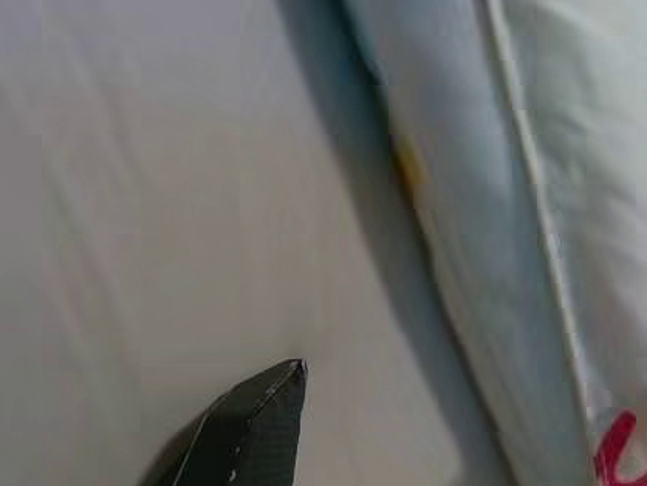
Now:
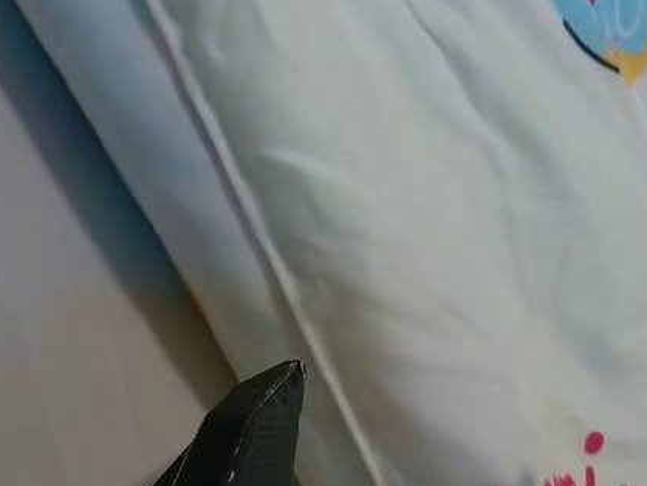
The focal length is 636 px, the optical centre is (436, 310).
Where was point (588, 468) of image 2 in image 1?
out of view
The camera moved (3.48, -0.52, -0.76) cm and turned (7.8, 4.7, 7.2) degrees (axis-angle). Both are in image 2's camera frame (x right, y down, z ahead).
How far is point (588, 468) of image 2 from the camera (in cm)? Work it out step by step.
Match in image 1: out of view, so can't triangulate
Depth by eye ≈ 17.6 cm
